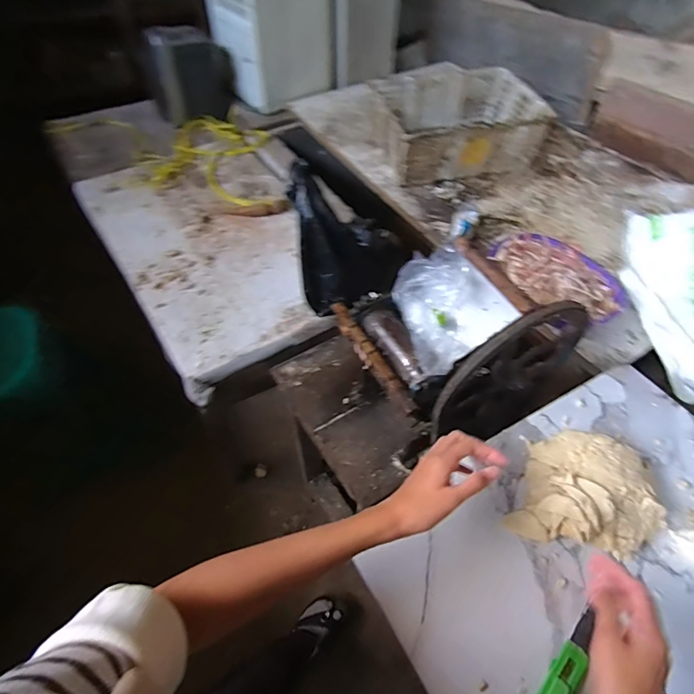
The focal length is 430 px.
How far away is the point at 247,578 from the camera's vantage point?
0.353 metres

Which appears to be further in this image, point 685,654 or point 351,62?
point 351,62

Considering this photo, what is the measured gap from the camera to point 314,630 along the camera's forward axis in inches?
39.19

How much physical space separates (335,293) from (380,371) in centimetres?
39.1

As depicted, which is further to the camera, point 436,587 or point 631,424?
point 631,424

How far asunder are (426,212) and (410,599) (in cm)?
102.7

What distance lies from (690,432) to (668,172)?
116.7cm

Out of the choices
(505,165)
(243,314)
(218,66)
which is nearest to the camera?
(243,314)

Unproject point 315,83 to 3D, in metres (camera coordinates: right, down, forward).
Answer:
(-0.111, -0.934, 1.575)

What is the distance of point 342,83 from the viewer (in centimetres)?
165.1

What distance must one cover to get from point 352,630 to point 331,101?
170.5 centimetres

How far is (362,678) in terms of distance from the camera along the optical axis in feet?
3.423

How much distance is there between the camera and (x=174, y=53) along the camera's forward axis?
1.429 metres

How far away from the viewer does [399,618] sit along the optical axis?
0.433 metres

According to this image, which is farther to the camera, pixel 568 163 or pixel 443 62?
pixel 443 62

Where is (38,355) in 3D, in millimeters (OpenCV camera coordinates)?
(-787, 24, 1101)

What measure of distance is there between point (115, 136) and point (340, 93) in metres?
0.811

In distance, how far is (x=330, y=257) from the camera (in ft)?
3.139

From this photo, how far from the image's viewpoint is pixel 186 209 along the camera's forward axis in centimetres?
126.6

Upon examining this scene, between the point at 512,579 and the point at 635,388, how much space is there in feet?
1.110

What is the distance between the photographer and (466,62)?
70.09 inches

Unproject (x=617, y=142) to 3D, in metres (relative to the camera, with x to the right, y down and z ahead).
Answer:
(0.879, -0.663, 1.442)

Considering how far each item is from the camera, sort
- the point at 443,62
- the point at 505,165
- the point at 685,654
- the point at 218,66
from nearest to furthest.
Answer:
the point at 685,654
the point at 505,165
the point at 218,66
the point at 443,62
